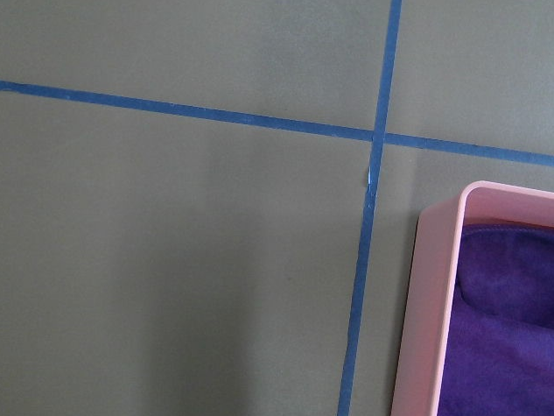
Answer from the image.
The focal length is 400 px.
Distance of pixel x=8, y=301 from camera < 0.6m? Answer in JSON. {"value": true}
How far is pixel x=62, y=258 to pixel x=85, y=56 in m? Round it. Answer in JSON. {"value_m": 0.19}
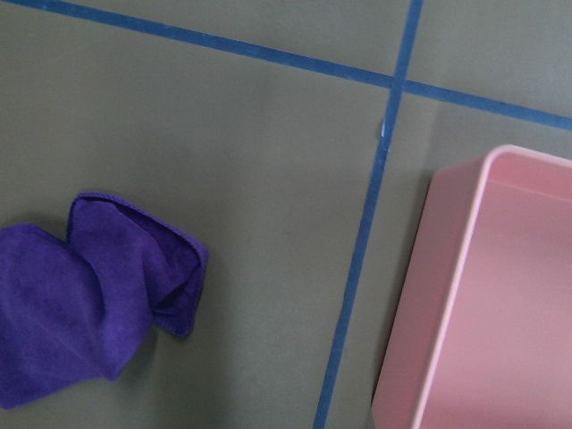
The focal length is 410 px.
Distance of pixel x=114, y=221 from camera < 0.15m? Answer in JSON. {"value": false}
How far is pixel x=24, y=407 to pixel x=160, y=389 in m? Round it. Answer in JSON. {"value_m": 0.12}
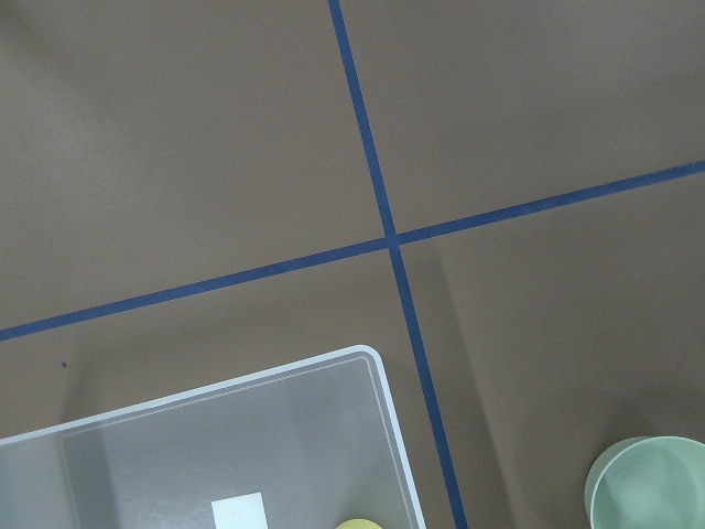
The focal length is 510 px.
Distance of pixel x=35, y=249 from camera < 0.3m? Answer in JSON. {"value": false}
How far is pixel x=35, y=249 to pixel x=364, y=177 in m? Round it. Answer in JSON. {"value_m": 0.32}
